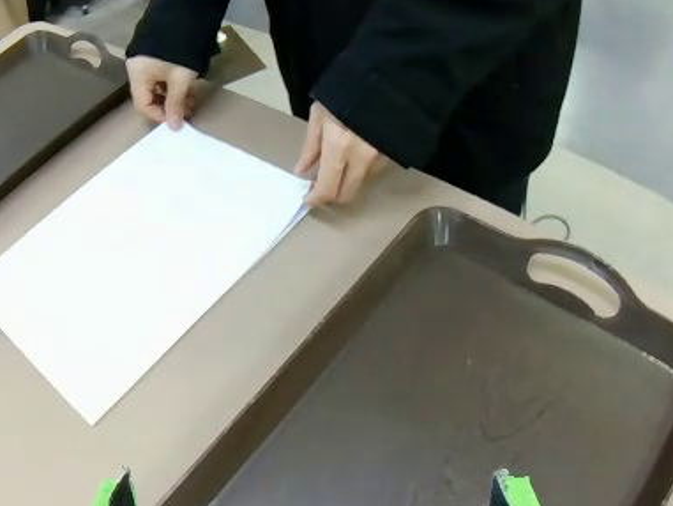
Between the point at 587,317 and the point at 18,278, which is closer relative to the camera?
the point at 587,317

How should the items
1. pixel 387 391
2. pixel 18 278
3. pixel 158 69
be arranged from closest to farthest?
pixel 387 391, pixel 18 278, pixel 158 69

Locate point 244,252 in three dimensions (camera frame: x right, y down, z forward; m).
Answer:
(-0.083, -0.001, 0.578)

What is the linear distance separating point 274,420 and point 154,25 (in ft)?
1.470

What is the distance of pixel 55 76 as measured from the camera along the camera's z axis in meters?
0.812

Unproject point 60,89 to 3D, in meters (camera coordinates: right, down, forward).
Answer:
(-0.367, -0.225, 0.788)

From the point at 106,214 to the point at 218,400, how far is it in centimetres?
25.6

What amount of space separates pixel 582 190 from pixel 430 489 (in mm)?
1545

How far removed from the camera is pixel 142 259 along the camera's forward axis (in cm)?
58.8

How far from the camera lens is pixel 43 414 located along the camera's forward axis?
19.46 inches

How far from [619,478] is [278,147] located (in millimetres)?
453

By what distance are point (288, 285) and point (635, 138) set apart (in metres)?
1.737

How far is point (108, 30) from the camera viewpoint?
262.5 centimetres

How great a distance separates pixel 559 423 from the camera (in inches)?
17.33

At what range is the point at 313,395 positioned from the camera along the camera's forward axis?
476mm

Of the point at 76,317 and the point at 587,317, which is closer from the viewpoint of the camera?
the point at 587,317

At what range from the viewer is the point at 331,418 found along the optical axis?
0.463m

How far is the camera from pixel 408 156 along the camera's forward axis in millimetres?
532

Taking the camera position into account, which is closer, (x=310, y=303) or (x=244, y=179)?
(x=310, y=303)

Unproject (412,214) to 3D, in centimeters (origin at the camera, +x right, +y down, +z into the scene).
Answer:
(7.0, -3.5, 58.3)

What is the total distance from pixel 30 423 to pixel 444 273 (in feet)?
1.235

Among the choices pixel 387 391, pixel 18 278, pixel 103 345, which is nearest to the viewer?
pixel 387 391

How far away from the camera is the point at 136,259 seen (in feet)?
1.932
